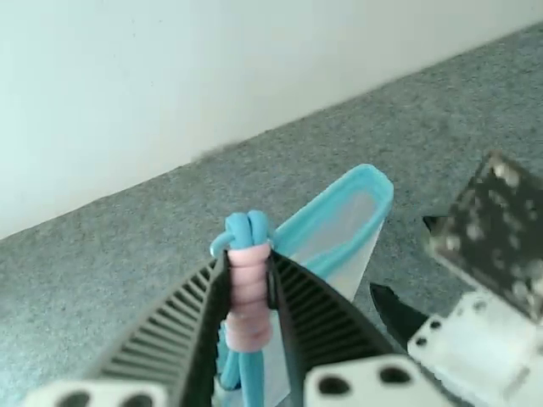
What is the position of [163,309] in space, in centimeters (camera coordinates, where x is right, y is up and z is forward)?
(-2.8, -2.7, 9.8)

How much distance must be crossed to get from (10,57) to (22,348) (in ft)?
0.941

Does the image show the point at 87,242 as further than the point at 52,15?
Yes

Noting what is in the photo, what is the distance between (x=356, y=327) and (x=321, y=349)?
1.1 cm

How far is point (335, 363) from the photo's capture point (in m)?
0.080

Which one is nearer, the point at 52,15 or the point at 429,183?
the point at 52,15

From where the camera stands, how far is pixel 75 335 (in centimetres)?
39.4

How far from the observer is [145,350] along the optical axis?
85 mm

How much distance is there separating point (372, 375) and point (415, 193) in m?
0.360

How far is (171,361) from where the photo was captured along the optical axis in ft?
0.267

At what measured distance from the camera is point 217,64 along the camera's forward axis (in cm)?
41.4

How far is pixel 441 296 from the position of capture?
1.161 ft

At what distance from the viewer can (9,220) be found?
476 millimetres

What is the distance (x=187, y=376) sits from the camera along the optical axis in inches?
3.05

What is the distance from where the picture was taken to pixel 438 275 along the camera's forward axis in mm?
363

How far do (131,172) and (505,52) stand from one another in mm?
491

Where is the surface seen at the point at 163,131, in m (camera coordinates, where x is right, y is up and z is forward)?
(-0.130, 0.090, 0.461)

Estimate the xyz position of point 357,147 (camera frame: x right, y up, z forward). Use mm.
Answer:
(99, 69, 443)

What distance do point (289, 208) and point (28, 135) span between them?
288 millimetres

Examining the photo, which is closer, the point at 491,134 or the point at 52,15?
the point at 52,15

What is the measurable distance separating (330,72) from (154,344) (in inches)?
17.40
